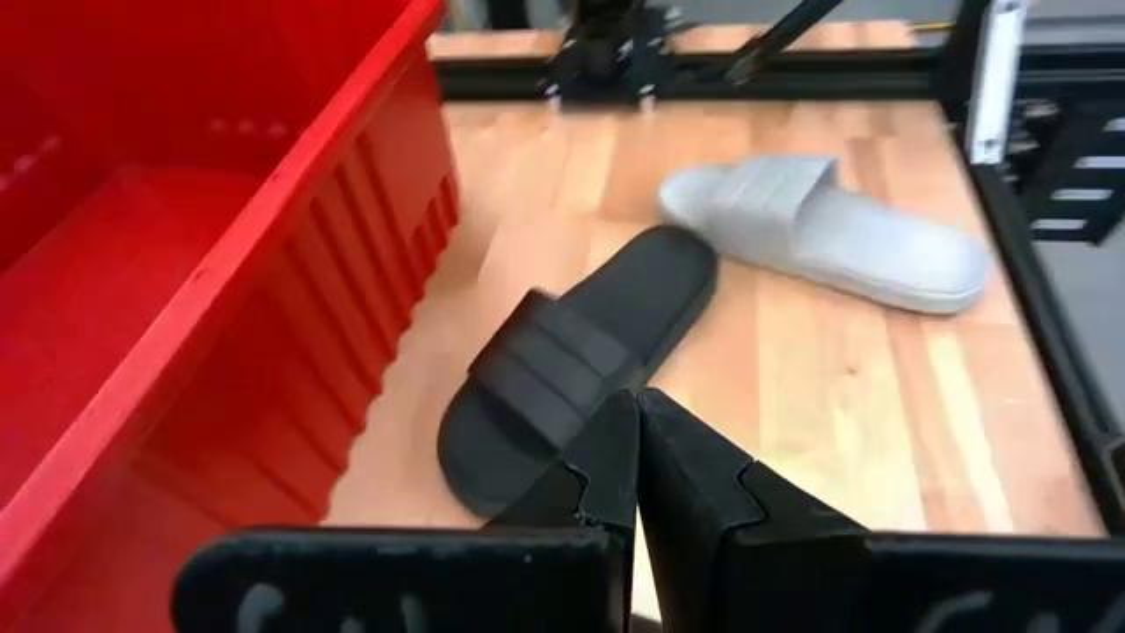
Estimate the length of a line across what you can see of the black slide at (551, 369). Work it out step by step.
Physical size ≈ 25.9 cm
Endpoints: (442, 469), (697, 237)
Size in pixels = √((697 − 442)² + (469 − 237)²) = 345 px
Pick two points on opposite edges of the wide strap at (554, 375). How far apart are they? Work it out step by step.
Physical size ≈ 7.7 cm
Endpoints: (519, 420), (595, 325)
Size in pixels = √((595 − 519)² + (420 − 325)²) = 122 px
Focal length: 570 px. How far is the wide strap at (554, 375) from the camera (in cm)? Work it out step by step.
Distance from the camera = focal length × physical size ÷ size in pixels = 570 × 7.7 ÷ 122 = 36.0 cm
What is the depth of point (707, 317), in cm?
45.5
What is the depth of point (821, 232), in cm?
45.7
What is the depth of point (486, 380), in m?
0.37
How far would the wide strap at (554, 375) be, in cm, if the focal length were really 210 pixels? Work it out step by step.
Distance from the camera = focal length × physical size ÷ size in pixels = 210 × 7.7 ÷ 122 = 13.3 cm
